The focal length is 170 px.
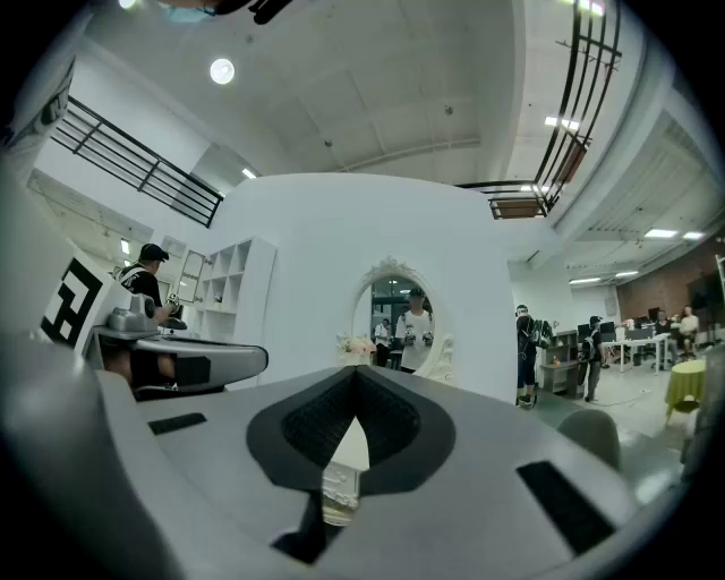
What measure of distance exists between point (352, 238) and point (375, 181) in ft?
1.740

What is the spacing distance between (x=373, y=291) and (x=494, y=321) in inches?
26.26

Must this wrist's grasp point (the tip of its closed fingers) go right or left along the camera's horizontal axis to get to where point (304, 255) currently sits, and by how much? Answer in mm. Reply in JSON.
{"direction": "left", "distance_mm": 449}

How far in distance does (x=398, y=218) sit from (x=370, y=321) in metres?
0.670

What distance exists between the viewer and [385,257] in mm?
980

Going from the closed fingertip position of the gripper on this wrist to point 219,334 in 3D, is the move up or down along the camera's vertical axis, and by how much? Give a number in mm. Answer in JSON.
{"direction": "down", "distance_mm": 410}

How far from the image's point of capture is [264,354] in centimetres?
13.3

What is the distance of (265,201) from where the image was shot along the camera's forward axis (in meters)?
1.864

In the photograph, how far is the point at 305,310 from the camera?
3.781 ft

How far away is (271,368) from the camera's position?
44.70 inches

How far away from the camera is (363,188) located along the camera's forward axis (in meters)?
1.253

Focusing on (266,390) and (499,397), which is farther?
(499,397)

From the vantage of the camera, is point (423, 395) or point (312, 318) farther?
point (312, 318)

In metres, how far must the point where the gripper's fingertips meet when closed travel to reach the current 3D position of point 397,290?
0.881

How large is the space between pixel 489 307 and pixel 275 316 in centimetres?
141.1

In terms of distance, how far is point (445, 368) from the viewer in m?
0.701

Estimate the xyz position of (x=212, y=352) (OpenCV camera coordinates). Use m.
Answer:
(-0.109, 0.049, 0.096)

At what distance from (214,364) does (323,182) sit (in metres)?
1.765

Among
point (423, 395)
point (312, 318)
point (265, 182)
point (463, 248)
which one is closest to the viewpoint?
point (423, 395)

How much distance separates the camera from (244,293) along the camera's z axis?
45.12 inches

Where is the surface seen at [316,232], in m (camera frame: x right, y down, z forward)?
(-0.362, -0.424, 1.311)

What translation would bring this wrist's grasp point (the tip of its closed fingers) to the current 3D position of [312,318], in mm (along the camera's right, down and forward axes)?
(-328, 171, 1007)

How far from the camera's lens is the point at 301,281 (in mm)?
1236

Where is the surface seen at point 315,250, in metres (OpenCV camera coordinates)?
(-0.353, -0.265, 1.262)

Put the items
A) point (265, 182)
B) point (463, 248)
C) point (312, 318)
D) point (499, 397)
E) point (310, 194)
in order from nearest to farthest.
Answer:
1. point (499, 397)
2. point (463, 248)
3. point (312, 318)
4. point (310, 194)
5. point (265, 182)

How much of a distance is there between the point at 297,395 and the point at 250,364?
0.274 feet

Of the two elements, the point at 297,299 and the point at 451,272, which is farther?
the point at 297,299
